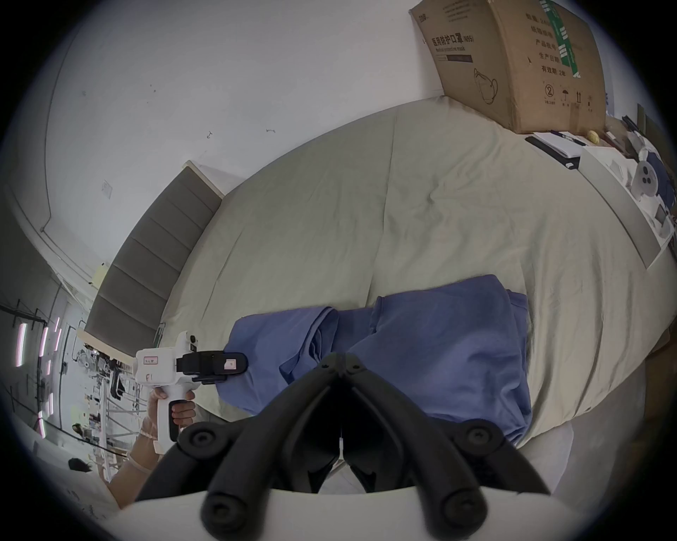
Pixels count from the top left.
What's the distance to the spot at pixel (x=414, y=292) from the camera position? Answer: The estimated depth of the spot at pixel (x=414, y=292) from the camera is 9.6 inches.
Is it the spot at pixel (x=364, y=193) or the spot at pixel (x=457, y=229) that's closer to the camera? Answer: Between the spot at pixel (x=364, y=193) and the spot at pixel (x=457, y=229), the lens is nearest to the spot at pixel (x=457, y=229).
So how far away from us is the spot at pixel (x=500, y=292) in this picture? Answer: The depth of the spot at pixel (x=500, y=292) is 7.1 inches.
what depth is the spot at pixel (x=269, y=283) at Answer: From where the picture was taken, the spot at pixel (x=269, y=283) is about 15.9 inches away.
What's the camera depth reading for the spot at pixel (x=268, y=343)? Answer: Along the camera's viewing axis, the spot at pixel (x=268, y=343) is 11.4 inches out.
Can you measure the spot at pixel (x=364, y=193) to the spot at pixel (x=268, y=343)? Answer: The spot at pixel (x=364, y=193) and the spot at pixel (x=268, y=343) sit about 14.0 inches from each other.
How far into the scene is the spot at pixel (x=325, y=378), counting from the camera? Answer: The camera is separated from the spot at pixel (x=325, y=378) by 3.1 inches.
